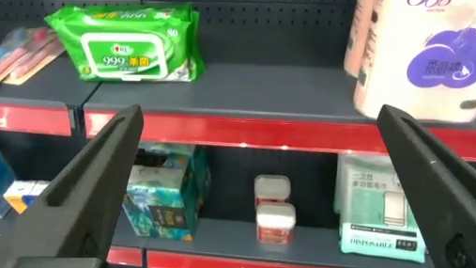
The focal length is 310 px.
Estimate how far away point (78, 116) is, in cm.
43.9
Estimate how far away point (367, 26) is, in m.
0.414
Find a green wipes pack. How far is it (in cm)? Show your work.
Position in the image: (130, 42)
Edge pixels: (63, 44), (196, 42)
Apparent size = √((196 - 63)² + (44 - 42)²) = 133 px
True size ≈ 18.9 cm
Depth = focal length × true size / apparent size = 310 × 18.9 / 133 = 44.1 cm
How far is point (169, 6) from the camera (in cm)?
45.1
